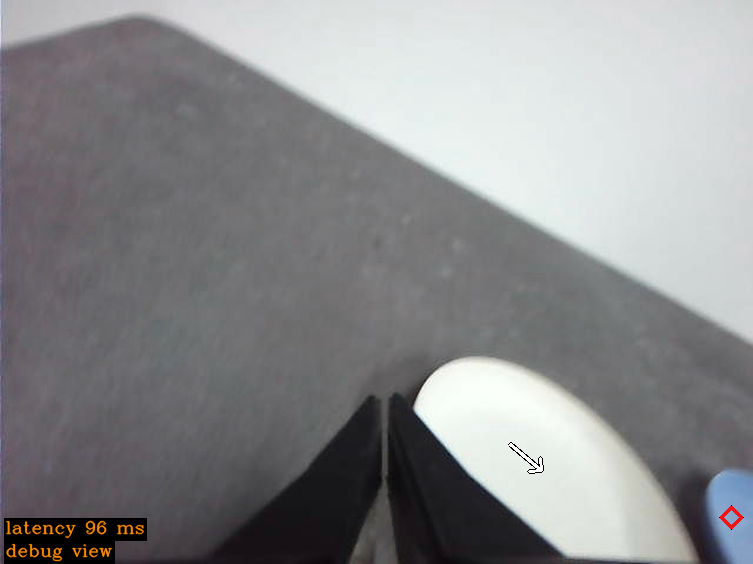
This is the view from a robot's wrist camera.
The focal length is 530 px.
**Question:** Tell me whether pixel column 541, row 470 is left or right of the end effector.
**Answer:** right

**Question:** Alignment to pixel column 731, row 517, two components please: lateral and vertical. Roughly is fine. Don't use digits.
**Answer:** right by twenty-seven centimetres, down by twenty-five centimetres

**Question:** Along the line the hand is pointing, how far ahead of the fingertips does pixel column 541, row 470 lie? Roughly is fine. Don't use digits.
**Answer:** nineteen centimetres

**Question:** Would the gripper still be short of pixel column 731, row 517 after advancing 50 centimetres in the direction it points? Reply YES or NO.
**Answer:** NO

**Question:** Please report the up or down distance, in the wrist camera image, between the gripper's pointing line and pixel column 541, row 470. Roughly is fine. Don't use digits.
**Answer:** down by seventeen centimetres

